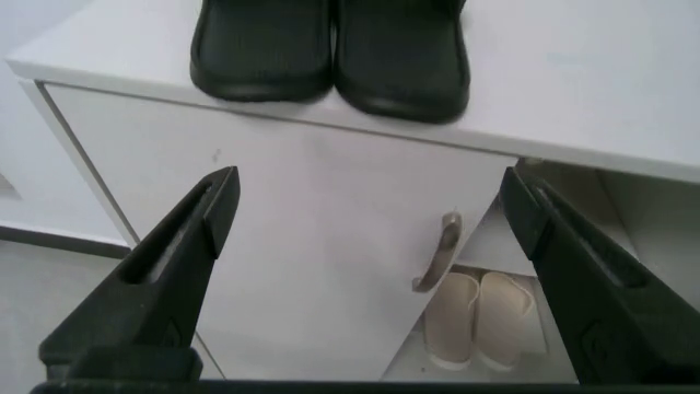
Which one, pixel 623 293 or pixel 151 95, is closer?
pixel 623 293

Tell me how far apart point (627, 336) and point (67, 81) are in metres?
0.279

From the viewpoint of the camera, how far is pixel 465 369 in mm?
496

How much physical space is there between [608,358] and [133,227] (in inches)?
14.20

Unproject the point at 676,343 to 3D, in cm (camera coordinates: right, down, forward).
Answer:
(6.0, 2.7, 6.5)

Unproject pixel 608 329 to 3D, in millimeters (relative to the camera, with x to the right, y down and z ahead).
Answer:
(56, 29, 76)

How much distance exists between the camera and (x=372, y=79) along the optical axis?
0.647ft

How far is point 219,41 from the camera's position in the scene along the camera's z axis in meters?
0.207

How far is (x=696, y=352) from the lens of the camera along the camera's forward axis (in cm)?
6.2

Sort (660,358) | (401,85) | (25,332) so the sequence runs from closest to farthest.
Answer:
1. (660,358)
2. (401,85)
3. (25,332)

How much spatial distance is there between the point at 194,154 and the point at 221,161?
0.75 inches

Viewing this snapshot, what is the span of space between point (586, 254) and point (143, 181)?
28.9cm

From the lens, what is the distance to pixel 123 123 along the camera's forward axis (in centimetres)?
23.2

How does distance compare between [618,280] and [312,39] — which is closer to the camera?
[618,280]

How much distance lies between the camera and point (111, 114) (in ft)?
0.747

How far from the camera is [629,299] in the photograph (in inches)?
2.89

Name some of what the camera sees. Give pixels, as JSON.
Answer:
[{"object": "white slippers", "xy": [480, 321]}]

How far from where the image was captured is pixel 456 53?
0.214 meters
